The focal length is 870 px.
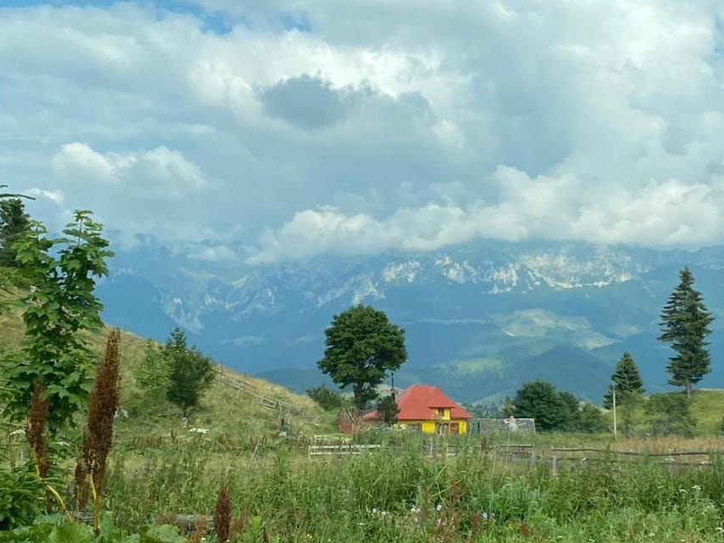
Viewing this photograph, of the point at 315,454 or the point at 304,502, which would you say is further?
the point at 315,454

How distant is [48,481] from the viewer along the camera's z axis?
7571 millimetres

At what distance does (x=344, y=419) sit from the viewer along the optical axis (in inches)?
2040

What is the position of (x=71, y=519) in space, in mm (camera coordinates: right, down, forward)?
(-2110, 1806, 6363)

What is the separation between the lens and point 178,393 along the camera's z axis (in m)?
51.1

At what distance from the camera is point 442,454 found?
12.5 m

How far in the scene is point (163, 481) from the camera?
10.6 m

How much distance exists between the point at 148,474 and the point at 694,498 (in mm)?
6852

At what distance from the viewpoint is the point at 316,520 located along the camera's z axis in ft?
31.0

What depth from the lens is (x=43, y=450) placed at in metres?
6.48

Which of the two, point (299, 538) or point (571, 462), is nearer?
point (299, 538)

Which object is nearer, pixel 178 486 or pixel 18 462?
pixel 178 486

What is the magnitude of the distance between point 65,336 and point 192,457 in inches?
120

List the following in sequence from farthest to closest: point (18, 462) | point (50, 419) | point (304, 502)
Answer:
point (18, 462) → point (50, 419) → point (304, 502)

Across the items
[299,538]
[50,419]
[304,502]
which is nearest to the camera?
[299,538]

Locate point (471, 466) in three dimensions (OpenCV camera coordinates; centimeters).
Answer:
(145, 258, 1139)

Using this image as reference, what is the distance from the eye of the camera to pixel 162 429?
4203 cm

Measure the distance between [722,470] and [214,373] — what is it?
45.3 metres

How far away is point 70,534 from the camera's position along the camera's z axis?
20.1 feet

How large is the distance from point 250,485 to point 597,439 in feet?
190

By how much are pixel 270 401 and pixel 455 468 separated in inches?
2101

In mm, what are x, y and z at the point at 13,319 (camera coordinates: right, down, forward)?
(-20904, 2903, 53398)

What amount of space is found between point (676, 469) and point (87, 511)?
8094 mm
